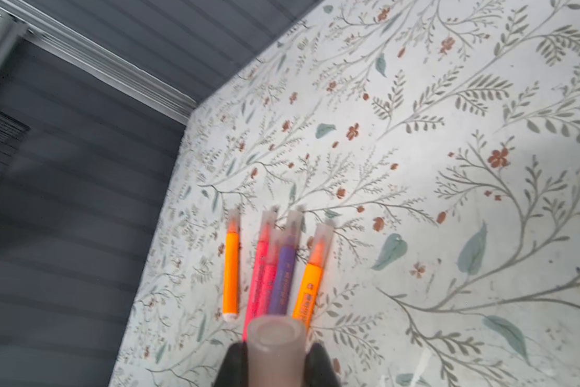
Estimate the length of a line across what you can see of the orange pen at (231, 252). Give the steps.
True size: about 13.1 cm
Edge pixels: (230, 320), (232, 209)
Apparent size = sqrt((232 - 230)^2 + (320 - 209)^2) = 111 px
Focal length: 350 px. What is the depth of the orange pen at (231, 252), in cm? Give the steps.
Depth = focal length * true size / apparent size = 350 * 13.1 / 111 = 41.3 cm
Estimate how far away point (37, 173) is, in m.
0.65
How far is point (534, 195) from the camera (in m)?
0.20
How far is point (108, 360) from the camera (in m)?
0.65
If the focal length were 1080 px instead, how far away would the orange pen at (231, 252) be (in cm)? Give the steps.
Depth = focal length * true size / apparent size = 1080 * 13.1 / 111 = 127.5 cm
